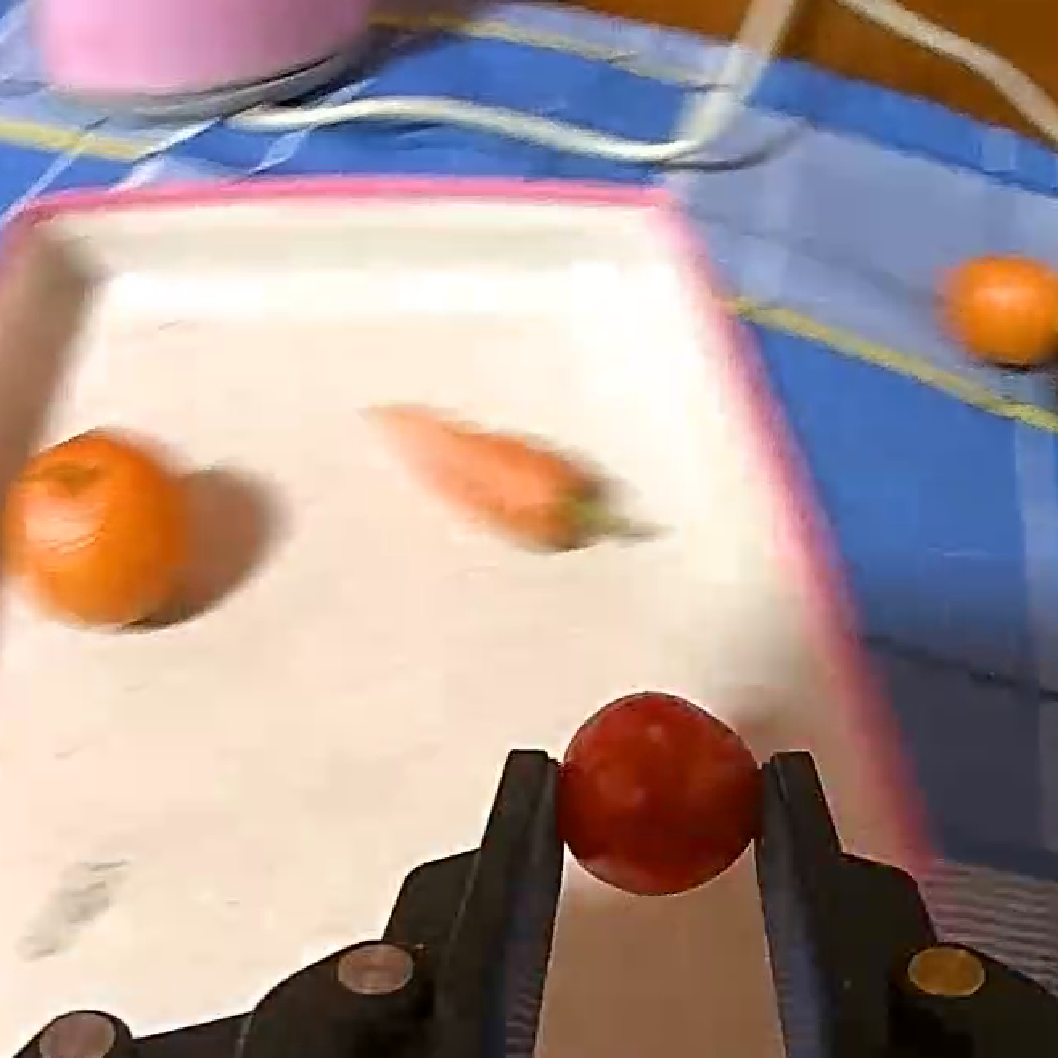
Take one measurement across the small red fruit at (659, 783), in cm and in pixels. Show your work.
True size ≈ 2.5 cm
Edge pixels: (654, 896), (664, 696)
Size in pixels = sqrt((664 - 654)^2 + (896 - 696)^2) = 200 px
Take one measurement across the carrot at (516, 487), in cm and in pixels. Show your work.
True size ≈ 6.3 cm
Edge pixels: (376, 422), (608, 530)
Size in pixels = sqrt((608 - 376)^2 + (530 - 422)^2) = 256 px
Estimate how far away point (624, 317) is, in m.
0.277
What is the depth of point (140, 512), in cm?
16.8
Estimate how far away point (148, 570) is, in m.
0.171
